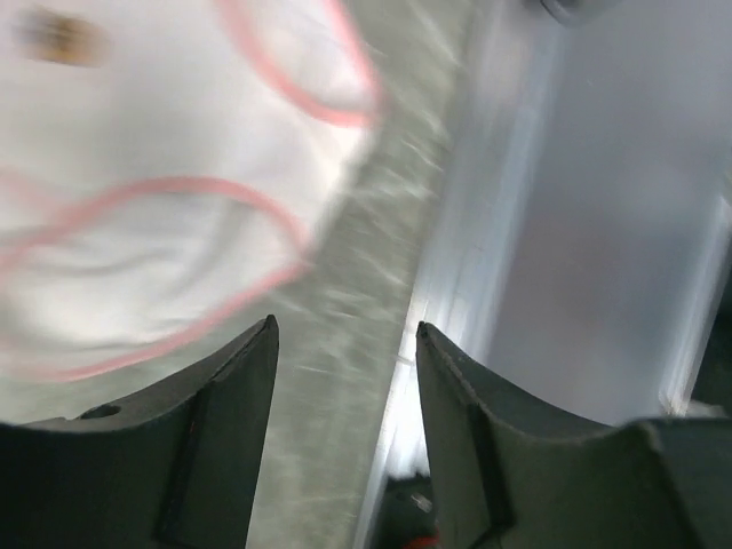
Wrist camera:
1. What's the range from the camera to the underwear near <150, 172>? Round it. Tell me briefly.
It's 23 centimetres away.
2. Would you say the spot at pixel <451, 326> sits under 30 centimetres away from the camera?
No
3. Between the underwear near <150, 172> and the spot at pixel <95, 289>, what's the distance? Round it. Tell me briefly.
roughly 7 centimetres
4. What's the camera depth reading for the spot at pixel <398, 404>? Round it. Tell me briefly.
36 centimetres or so.
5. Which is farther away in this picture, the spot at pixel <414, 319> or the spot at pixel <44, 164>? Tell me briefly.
The spot at pixel <414, 319> sits farther back.
